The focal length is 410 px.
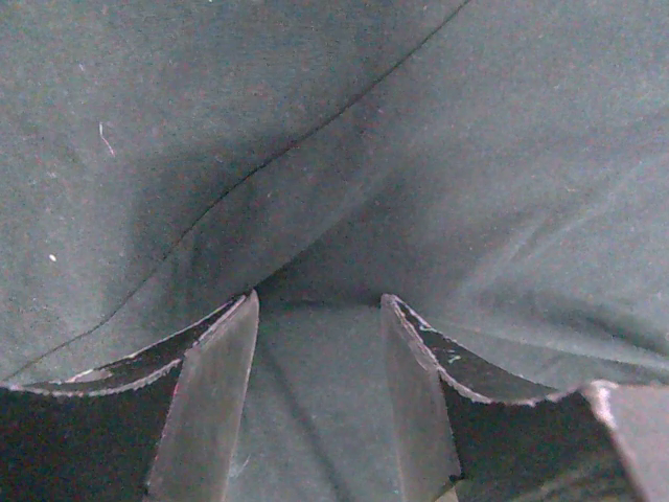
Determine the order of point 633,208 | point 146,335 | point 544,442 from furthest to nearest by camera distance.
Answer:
point 633,208
point 146,335
point 544,442

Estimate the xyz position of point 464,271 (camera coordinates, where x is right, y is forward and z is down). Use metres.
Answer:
(0.052, 0.161, 0.007)

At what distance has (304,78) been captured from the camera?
125mm

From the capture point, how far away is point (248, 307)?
0.453 ft

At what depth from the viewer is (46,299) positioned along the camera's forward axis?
0.136 meters

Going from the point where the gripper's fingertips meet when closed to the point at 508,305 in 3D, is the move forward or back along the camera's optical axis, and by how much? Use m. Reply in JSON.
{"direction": "forward", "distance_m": 0.027}

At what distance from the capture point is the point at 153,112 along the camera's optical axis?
120 millimetres

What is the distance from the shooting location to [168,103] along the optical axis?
12.0 cm

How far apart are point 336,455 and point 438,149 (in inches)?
5.63

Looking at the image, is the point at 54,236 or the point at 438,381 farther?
the point at 54,236

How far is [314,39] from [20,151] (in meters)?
0.092

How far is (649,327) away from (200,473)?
0.214 meters

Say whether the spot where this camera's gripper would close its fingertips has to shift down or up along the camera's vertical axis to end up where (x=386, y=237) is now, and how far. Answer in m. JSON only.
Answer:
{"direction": "up", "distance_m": 0.024}

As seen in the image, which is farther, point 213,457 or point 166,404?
point 213,457

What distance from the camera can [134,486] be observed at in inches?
2.70

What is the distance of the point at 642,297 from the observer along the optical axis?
0.621 ft

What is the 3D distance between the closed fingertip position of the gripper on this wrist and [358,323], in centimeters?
2.4

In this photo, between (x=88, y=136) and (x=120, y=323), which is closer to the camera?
(x=88, y=136)

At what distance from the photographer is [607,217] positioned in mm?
171

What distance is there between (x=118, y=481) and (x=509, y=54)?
6.15 inches

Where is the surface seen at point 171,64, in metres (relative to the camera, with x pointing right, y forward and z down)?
(-0.046, 0.116, -0.054)

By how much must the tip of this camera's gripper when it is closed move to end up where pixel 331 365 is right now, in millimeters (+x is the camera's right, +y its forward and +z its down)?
(5, 21, 29)

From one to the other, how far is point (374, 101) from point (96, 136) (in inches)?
3.37

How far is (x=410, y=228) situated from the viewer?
15.1 cm

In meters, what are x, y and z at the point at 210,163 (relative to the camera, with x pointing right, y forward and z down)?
(-0.039, 0.130, -0.029)

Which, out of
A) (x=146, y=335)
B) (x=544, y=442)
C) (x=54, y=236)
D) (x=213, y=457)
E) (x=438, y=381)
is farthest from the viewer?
(x=146, y=335)

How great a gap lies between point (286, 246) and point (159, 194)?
4.5cm
